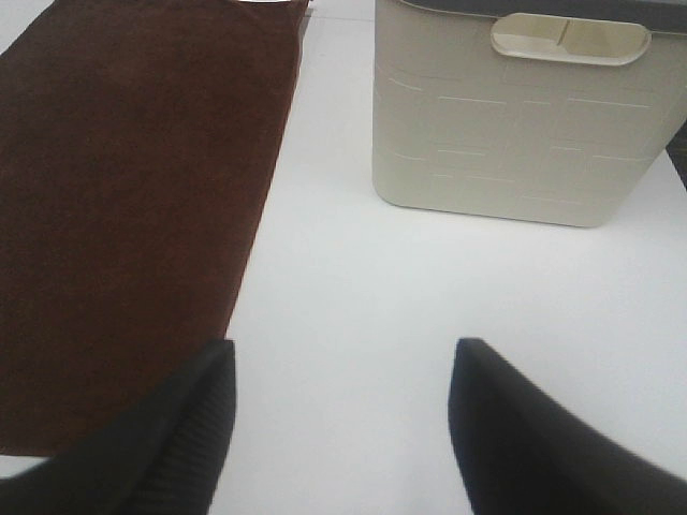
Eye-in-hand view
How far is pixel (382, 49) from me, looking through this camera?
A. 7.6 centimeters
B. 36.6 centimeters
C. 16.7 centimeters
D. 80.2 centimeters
B
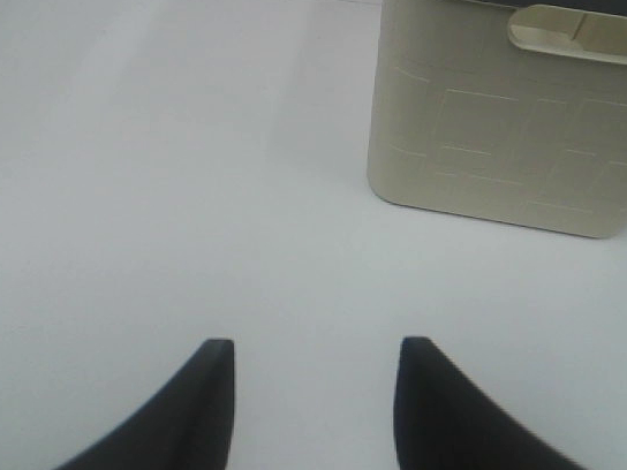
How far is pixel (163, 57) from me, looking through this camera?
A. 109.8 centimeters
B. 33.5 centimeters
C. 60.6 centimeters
C
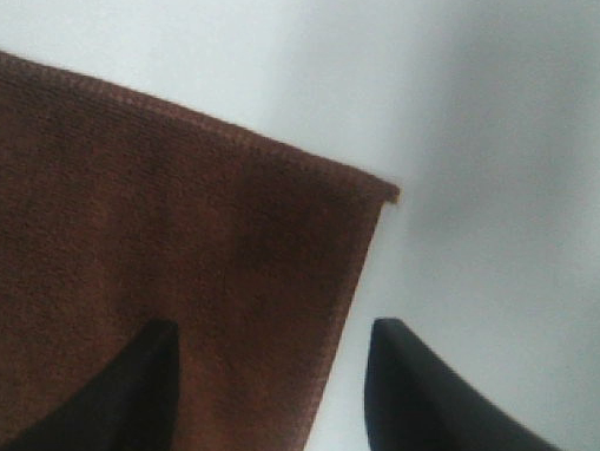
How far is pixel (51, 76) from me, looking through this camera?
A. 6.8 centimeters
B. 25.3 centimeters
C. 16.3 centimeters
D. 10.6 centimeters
C
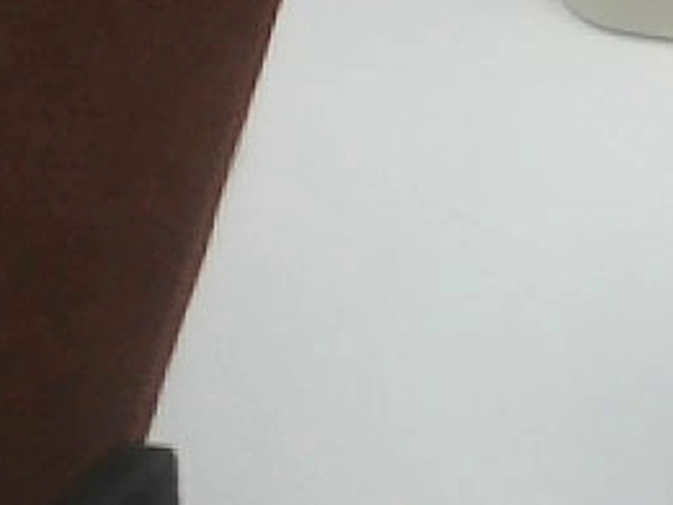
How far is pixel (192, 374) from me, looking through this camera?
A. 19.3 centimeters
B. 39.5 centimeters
B
